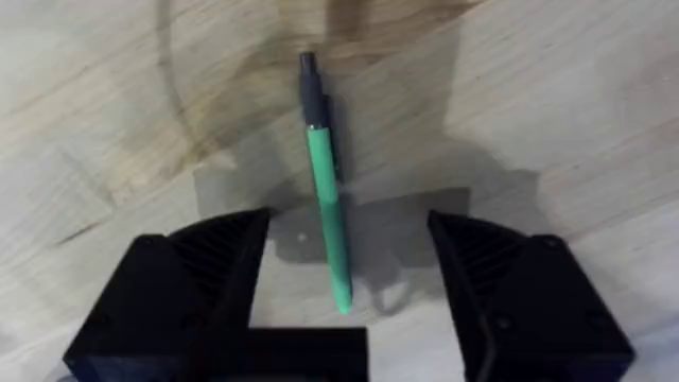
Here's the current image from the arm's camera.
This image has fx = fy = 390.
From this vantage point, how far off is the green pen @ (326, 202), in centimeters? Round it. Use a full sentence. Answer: The distance from the camera to the green pen @ (326, 202) is 19 cm.
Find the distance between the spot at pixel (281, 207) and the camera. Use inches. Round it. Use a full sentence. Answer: Seen from the camera, the spot at pixel (281, 207) lies at a depth of 8 in.
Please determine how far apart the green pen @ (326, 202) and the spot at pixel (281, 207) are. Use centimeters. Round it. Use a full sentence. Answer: The distance of the green pen @ (326, 202) from the spot at pixel (281, 207) is about 3 cm.
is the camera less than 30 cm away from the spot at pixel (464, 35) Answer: Yep
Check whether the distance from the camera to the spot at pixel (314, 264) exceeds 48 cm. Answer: Nope
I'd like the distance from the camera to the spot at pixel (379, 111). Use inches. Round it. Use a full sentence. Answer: The spot at pixel (379, 111) appears at a camera distance of 7 in.
